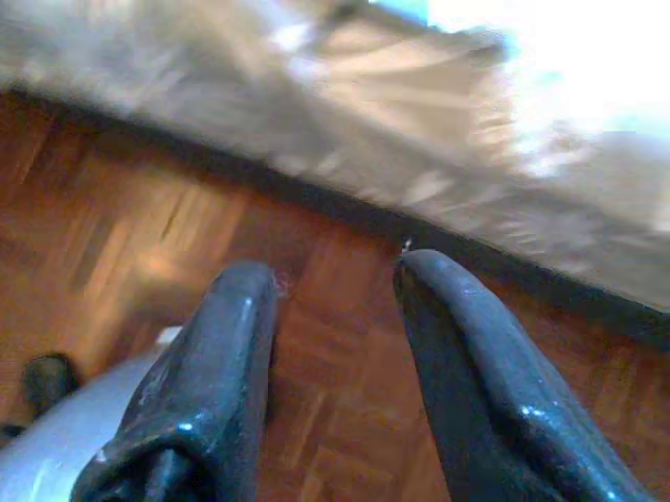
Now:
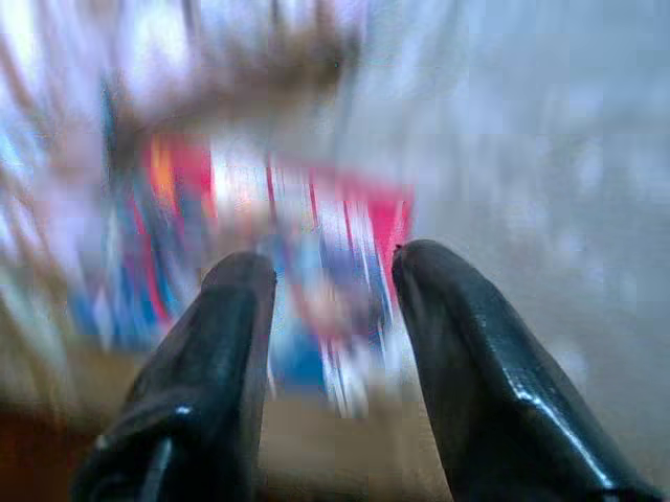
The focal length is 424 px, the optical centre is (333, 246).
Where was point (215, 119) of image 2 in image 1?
out of view
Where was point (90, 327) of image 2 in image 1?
out of view
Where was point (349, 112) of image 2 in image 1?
out of view
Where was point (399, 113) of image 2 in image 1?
out of view
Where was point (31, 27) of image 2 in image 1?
out of view
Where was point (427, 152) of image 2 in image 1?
out of view
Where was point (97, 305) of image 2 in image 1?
out of view
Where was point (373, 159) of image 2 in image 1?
out of view
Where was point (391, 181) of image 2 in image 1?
out of view
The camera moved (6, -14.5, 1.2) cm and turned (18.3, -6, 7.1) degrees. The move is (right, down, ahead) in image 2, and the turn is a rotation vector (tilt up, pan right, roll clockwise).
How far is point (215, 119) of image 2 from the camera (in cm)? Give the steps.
Match in image 1: out of view, so can't triangulate
Depth ≈ 33.5 cm
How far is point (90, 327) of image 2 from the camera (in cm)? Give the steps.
Match in image 1: out of view, so can't triangulate
Depth ≈ 28.3 cm
